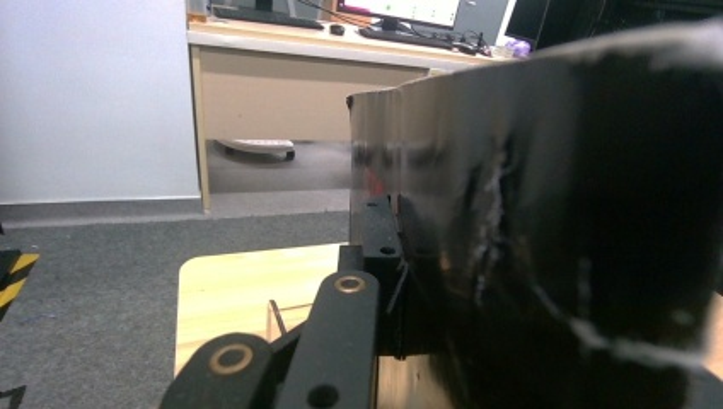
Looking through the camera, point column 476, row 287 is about 2.5 inches away.
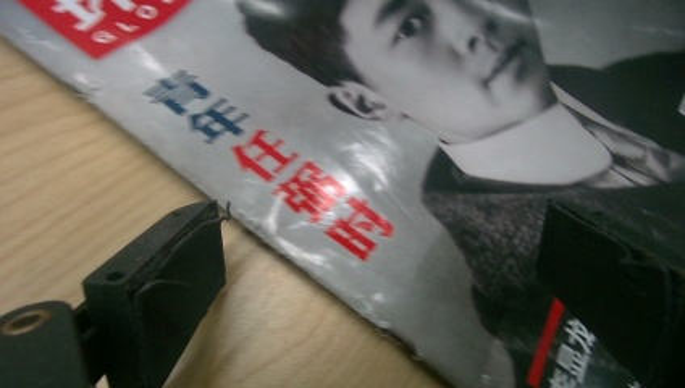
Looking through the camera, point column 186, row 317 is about 2.7 inches away.
